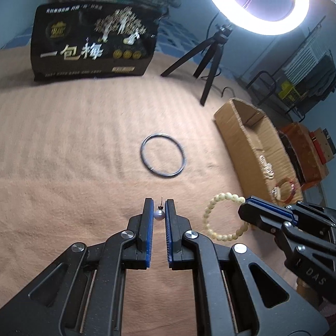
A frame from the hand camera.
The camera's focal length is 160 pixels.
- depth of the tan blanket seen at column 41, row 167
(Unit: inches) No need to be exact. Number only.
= 6
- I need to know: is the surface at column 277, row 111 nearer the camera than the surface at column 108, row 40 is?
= no
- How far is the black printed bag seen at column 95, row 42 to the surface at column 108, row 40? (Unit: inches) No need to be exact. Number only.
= 1
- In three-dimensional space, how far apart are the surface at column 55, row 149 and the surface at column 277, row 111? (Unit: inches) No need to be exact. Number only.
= 106
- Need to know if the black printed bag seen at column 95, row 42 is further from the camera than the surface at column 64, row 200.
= yes
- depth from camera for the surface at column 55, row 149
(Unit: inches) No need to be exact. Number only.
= 7
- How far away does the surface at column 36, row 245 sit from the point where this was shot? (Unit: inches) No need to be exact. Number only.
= 4
